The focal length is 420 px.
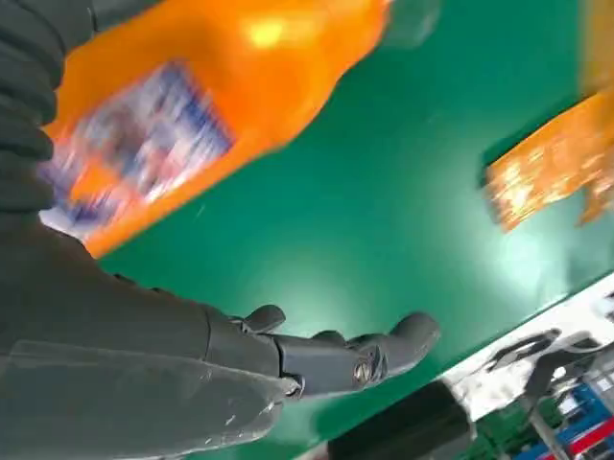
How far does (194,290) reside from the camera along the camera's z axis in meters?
0.347

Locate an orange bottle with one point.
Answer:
(187, 104)

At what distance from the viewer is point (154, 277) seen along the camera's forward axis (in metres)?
0.323

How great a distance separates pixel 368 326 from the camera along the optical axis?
0.487 meters

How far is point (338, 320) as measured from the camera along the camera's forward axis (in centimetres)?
45.3

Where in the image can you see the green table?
(379, 201)

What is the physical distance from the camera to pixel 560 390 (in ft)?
3.221

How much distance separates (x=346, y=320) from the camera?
0.460m
